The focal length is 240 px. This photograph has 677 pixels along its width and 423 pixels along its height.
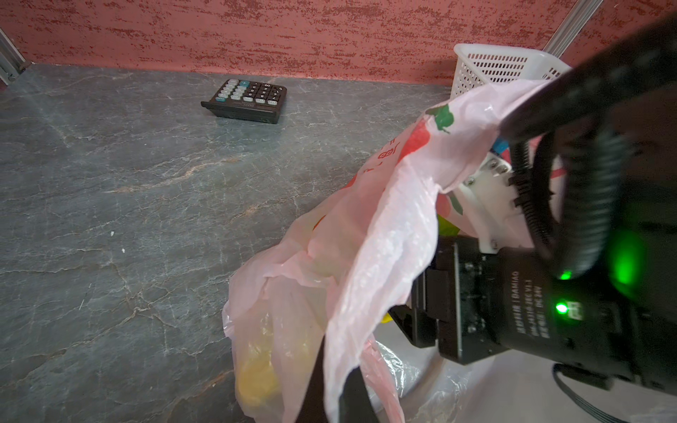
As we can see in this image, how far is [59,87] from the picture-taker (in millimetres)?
411

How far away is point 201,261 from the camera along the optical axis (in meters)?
0.277

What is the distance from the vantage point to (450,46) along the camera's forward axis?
1.902ft

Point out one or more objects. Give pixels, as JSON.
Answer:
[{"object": "plastic bag", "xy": [384, 219]}]

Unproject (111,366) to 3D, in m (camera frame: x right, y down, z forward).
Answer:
(-0.202, 0.131, 0.213)

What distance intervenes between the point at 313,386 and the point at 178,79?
58.7cm

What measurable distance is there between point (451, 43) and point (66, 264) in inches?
30.70

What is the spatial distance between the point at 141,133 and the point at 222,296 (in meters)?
0.299

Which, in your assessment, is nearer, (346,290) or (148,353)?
(346,290)

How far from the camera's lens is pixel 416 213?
88mm

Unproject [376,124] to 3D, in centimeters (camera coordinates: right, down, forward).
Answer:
(8.1, -16.0, 48.3)

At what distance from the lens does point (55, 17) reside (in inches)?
16.57

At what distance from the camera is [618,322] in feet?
0.315

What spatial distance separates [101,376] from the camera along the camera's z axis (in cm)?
20.8

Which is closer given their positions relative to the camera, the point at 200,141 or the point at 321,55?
the point at 200,141

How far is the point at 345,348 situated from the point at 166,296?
10.20 inches

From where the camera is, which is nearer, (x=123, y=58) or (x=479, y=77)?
(x=479, y=77)

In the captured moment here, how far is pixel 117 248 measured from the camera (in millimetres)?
272
